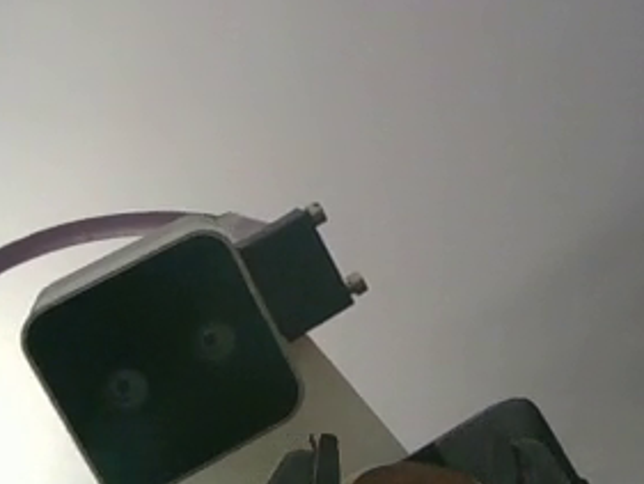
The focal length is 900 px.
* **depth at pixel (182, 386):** 17.1 centimetres.
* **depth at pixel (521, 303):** 69.5 centimetres.
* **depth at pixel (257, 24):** 66.9 centimetres.
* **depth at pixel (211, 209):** 71.3 centimetres.
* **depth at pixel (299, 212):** 18.0 centimetres.
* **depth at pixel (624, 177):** 65.4 centimetres.
